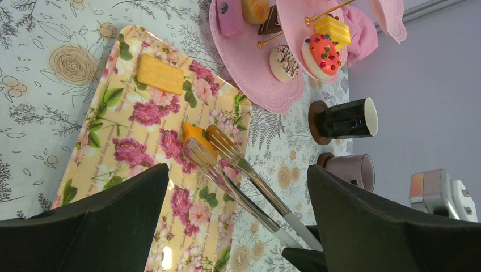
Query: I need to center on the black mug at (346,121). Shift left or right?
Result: Right.
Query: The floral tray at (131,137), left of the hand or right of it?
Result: Left.
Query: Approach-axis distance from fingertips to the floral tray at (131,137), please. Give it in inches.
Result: 3.5 inches.
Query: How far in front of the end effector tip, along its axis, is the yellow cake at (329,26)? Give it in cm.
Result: 28.8 centimetres.
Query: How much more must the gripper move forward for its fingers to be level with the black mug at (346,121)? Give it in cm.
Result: 27.1 centimetres.
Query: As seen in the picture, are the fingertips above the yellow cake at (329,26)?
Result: No.
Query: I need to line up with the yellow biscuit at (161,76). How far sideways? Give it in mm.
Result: Left 93 millimetres.
